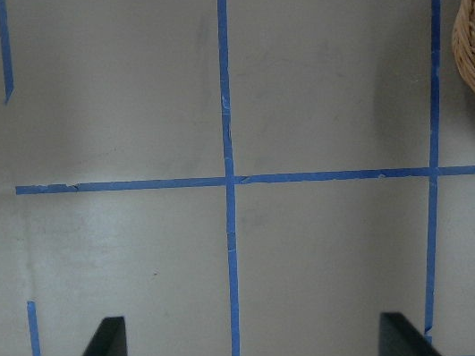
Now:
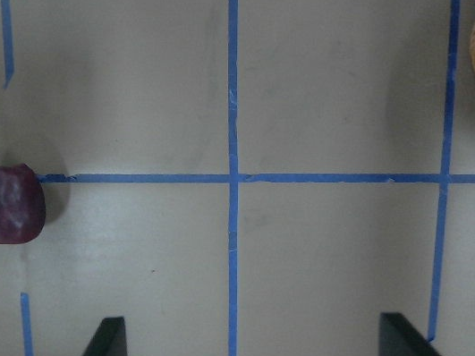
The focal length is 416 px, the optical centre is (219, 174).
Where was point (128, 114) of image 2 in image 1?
[125, 123]
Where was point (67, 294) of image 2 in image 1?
[73, 301]
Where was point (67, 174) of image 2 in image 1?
[68, 184]
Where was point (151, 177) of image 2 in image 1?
[150, 183]
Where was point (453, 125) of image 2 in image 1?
[439, 120]
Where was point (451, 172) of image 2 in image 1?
[439, 165]
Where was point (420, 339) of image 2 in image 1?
on the gripper
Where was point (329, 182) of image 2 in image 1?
[322, 181]
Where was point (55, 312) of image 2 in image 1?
[61, 319]
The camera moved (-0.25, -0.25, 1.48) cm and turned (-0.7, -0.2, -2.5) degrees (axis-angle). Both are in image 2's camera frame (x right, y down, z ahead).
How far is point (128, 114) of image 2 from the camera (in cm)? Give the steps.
Same point in image 1: (125, 123)
Lens distortion: small
With the camera's turn undone = (125, 123) rotated by (0.7, 0.2, 2.5) degrees = (129, 114)
Disparity in x = 129 - 128 = 1 px, too small to triangulate
Depth by eye ≈ 45.6 cm
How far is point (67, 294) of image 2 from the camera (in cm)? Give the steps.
Same point in image 1: (73, 301)
Lens distortion: small
With the camera's turn undone = (73, 301) rotated by (0.7, 0.2, 2.5) degrees = (70, 289)
Disparity in y = 289 - 294 = -5 px, too small to triangulate
Depth by eye ≈ 48.8 cm
